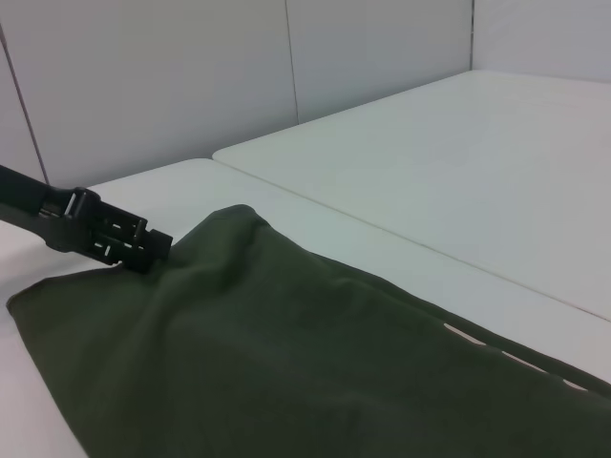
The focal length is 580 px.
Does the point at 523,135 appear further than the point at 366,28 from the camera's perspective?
No

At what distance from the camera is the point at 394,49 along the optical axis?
0.987 metres

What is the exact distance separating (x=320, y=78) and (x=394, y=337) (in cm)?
62.4

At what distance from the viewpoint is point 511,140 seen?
0.731 m

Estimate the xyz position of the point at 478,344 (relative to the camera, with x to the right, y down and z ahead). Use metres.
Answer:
(0.107, 0.073, 0.370)

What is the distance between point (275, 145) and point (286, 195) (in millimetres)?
191

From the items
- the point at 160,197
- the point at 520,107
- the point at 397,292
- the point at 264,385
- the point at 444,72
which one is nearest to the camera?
the point at 264,385

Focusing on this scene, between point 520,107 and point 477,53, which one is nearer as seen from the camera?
point 520,107

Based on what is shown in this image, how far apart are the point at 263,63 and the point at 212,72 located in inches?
3.33

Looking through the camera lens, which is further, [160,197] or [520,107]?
[520,107]

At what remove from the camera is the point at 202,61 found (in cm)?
80.1

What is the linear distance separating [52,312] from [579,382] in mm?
381

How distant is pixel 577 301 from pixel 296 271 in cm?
20.6

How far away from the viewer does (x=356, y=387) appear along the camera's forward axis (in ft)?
1.128

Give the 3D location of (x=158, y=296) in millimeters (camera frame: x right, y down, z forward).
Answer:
(-120, 52, 459)

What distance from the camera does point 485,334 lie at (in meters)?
0.380

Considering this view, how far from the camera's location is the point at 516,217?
0.536m

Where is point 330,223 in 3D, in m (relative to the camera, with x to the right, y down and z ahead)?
(0.020, -0.007, 0.568)

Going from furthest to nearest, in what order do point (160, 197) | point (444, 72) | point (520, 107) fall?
point (444, 72)
point (520, 107)
point (160, 197)

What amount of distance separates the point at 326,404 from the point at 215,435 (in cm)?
6.5

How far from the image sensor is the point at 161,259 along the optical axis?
0.506 m

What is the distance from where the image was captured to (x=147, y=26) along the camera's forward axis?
2.438 feet

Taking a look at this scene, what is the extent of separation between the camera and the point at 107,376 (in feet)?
1.235
